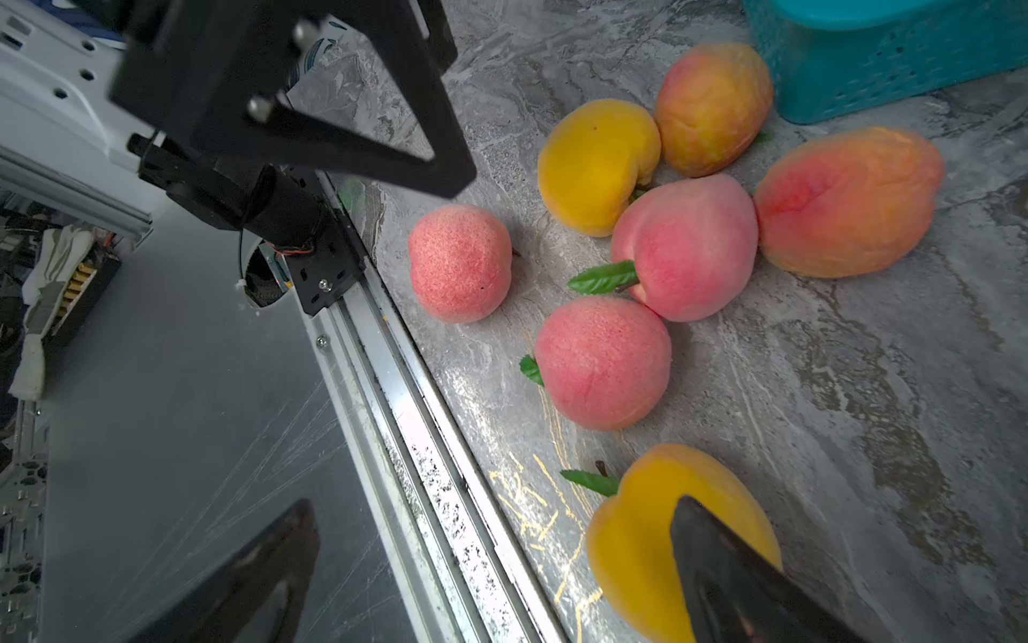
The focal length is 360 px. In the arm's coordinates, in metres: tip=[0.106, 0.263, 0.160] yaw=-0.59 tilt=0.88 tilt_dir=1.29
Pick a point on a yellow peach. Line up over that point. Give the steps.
Yellow peach: at (634, 535)
Spot straight below the gripper: (575, 488)
Gap right in the image ~ 0.031 m
Gap up in the image ~ -0.014 m
Image right, in the arm's axes = (cos(yaw), sin(yaw)) = (cos(-0.59), sin(-0.59)) = (0.831, -0.556)
Image up, in the arm's axes = (-sin(yaw), cos(yaw)) = (0.556, 0.831)
Move = gap right * image right + gap up * image up = 0.031 * (0.831, -0.556) + (-0.014) * (0.556, 0.831) = (0.018, -0.029) m
New position = tip + move = (0.106, 0.263) + (0.018, -0.029) = (0.124, 0.234) m
Length of the move = sqrt(0.018**2 + (-0.029)**2) = 0.034 m
Lined up before the move (within 0.02 m)? 0.034 >= 0.02, so no
